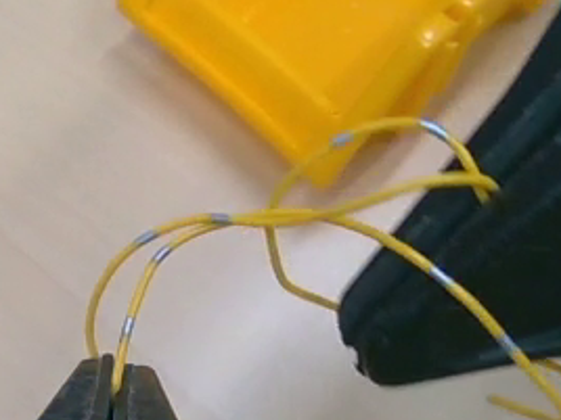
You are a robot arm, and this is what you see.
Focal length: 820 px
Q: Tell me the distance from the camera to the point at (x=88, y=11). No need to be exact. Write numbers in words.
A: Fifteen inches.
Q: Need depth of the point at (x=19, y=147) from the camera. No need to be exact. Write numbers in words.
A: Thirteen inches.
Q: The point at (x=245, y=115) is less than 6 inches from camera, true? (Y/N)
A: N.
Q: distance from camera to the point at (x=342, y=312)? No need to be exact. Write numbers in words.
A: Five inches.
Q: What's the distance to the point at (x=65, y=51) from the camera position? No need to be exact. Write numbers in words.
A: Fourteen inches.
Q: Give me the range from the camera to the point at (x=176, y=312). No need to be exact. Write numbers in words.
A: Thirteen inches.
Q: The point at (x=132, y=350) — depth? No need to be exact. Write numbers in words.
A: Twelve inches.
